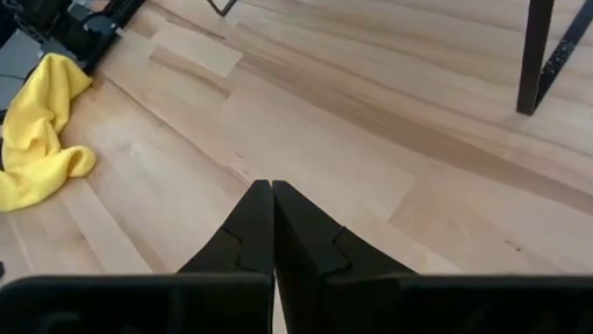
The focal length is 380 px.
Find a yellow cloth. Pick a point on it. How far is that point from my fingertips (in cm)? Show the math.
Where the fingertips would meet: at (277, 195), depth ≈ 10.9 cm
Yellow cloth: at (40, 164), depth ≈ 58.1 cm
Forward = object depth − fingertip depth = 58.1 − 10.9 = 47.2 cm
Right of the fingertips ≈ -31.8 cm
Down from the fingertips ≈ 3.4 cm
Distance = √(forward² + right² + down²) = √(47.2² + (-31.8)² + 3.4²) = 57.0 cm
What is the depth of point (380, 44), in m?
0.41
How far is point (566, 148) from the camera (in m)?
0.28
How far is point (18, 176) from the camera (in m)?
0.61
